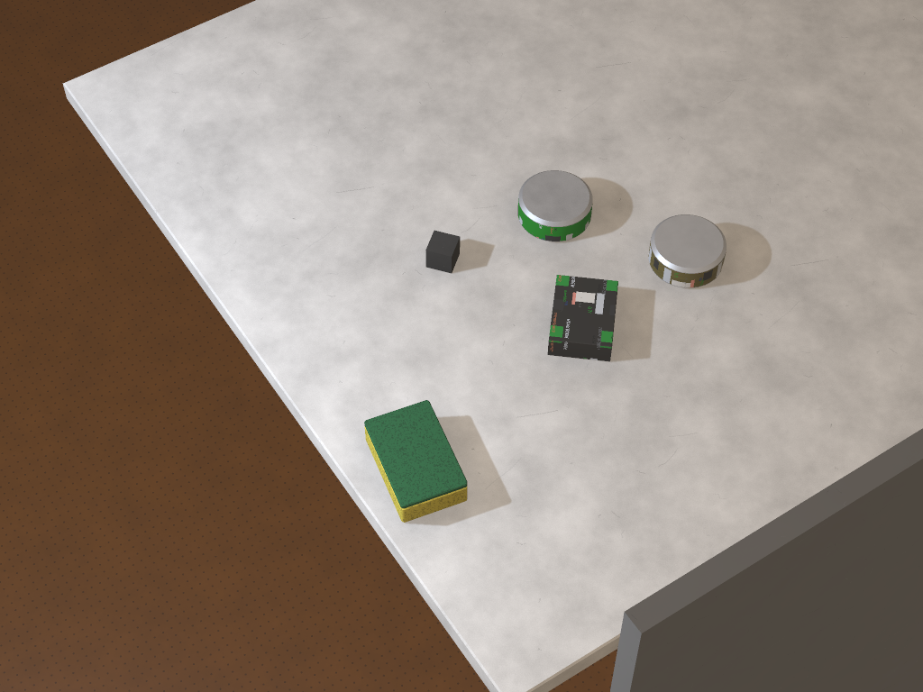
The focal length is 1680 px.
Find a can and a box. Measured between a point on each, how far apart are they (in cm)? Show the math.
Can: pixel (687, 250), depth ≈ 187.0 cm
Box: pixel (583, 318), depth ≈ 182.2 cm
Difference in the image plane ≈ 14.1 cm
Depth difference = 187.0 - 182.2 = 4.8 cm
Total distance = sqrt(difference in the image plane^2 + depth difference^2) = sqrt(14.1^2 + 4.8^2) = 14.9 cm
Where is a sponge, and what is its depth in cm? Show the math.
Pixel: (415, 460)
Edges: (395, 411), (438, 510)
Size in pixels = sqrt((438 - 395)^2 + (510 - 411)^2) = 108 px
Actual size ≈ 11.6 cm
Depth = focal length * actual size / size in pixels = 1680 * 11.6 / 108 = 180.4 cm
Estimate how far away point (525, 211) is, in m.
1.906
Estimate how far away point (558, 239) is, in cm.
191.3
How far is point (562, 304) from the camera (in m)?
1.833
